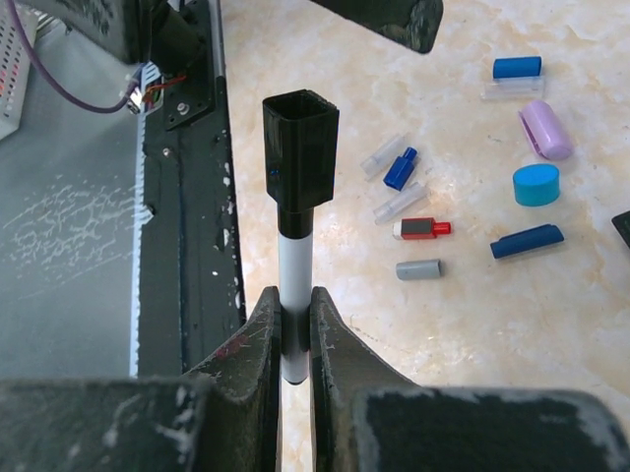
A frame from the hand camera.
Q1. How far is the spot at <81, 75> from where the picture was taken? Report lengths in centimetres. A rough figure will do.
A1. The spot at <81, 75> sits about 65cm away.

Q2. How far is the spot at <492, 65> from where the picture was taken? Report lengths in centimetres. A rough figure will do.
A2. The spot at <492, 65> sits about 33cm away.

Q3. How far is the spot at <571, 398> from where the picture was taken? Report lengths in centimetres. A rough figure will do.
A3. The spot at <571, 398> sits about 3cm away.

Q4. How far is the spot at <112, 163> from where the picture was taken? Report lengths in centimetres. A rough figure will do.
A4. The spot at <112, 163> sits about 52cm away.

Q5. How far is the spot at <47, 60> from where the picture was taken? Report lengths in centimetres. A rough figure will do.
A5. The spot at <47, 60> sits about 73cm away.

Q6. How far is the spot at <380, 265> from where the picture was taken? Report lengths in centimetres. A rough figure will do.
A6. The spot at <380, 265> sits about 32cm away.

